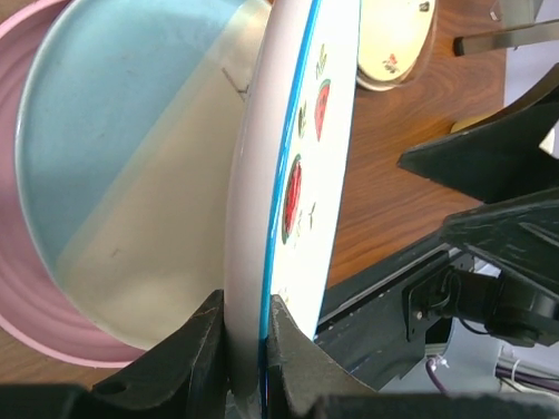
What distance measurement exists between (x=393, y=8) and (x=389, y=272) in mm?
269

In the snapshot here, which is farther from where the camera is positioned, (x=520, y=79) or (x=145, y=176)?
(x=520, y=79)

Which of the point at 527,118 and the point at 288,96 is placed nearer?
the point at 288,96

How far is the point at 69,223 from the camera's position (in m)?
0.188

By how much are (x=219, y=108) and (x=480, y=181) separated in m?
0.183

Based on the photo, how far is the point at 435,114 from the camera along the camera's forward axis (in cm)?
52.9

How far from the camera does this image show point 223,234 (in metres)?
0.256

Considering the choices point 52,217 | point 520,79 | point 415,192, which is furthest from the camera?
point 520,79

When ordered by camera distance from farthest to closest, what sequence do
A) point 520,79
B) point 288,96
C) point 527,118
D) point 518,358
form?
point 518,358 → point 520,79 → point 527,118 → point 288,96

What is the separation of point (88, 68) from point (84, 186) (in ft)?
0.169

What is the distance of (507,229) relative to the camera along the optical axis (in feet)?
0.676

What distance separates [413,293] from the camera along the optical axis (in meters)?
0.513

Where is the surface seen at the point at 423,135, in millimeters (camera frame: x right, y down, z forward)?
(168, -86, 511)

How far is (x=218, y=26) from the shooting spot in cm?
24.1

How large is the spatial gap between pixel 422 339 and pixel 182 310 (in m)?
0.411

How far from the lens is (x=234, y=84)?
254 mm

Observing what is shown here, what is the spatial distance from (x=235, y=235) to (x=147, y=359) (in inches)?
1.25

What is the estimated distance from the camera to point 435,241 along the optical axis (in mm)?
573

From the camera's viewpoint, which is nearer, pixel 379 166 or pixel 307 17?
pixel 307 17

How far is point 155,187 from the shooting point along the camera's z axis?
0.220m

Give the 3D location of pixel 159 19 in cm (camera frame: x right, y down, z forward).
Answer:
(-5.8, -9.3, 21.3)

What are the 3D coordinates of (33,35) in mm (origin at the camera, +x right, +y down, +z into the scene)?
(-113, -80, 198)

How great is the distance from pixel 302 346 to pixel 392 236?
410mm
